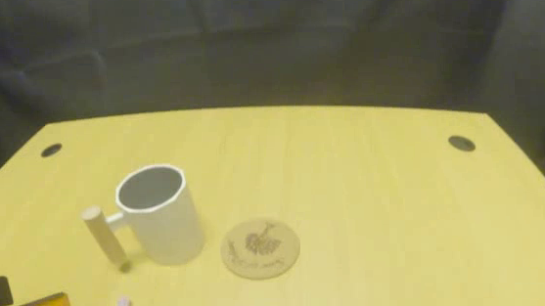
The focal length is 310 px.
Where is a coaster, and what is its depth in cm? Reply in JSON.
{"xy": [260, 242], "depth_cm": 38.0}
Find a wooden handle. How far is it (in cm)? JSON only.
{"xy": [95, 218], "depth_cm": 28.1}
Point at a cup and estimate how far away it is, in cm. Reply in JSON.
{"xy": [151, 194], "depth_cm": 36.7}
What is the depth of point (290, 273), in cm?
34.7
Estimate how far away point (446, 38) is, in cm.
53.7
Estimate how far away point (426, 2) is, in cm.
48.9
